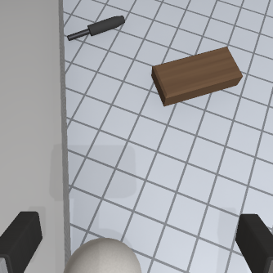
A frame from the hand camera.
In tool terms, how much left/right and up/down until the tool tip points at the block?
Right: 3.9 cm, up: 7.5 cm
Depth estimate for the block, please.
Approximately 17.2 cm
in my own camera frame should I move up or down so I'm pointing straight at the plug
Up
For alignment with the plug, is a rightward move of the end effector required? Answer yes or no.
No
Teleop check — nudging the hand 14 cm forward, would it still be short of the plug? Answer yes or no.
No
